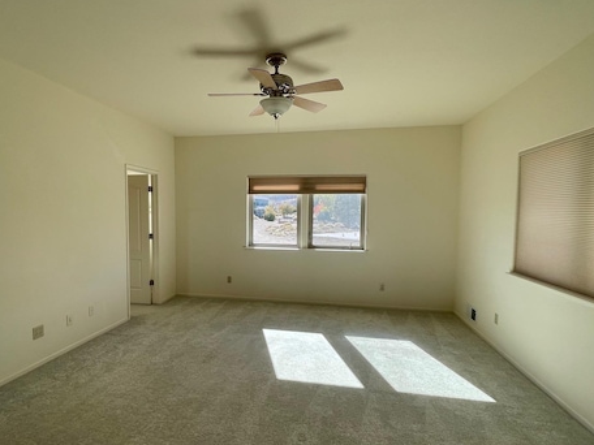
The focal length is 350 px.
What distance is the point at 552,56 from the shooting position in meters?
2.92

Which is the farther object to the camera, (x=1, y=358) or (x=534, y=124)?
(x=534, y=124)

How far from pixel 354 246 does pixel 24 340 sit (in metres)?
4.20

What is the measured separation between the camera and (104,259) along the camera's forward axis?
154 inches

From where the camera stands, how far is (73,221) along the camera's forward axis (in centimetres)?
340

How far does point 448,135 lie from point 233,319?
3835 mm

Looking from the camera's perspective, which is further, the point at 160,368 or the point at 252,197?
the point at 252,197

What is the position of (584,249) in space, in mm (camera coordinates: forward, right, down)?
(2678, 1996, 196)

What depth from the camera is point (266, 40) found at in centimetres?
252

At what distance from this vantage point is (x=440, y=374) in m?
3.14

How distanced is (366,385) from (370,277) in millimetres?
2525

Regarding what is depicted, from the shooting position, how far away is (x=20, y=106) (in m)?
2.81

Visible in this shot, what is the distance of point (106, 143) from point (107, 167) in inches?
10.4

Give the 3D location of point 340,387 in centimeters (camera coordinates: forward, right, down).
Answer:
(283, 33, 133)

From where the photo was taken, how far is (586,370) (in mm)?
2508

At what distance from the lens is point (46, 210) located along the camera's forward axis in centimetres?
306

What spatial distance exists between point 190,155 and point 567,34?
459cm

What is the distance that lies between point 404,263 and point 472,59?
9.71ft

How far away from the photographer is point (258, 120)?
467cm

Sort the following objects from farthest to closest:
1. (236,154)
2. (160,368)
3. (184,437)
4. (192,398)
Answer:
(236,154)
(160,368)
(192,398)
(184,437)

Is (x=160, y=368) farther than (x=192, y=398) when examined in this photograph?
Yes

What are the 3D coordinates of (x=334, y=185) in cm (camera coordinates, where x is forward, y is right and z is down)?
(535, 52, -54)

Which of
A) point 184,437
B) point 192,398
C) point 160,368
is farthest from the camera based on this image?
point 160,368
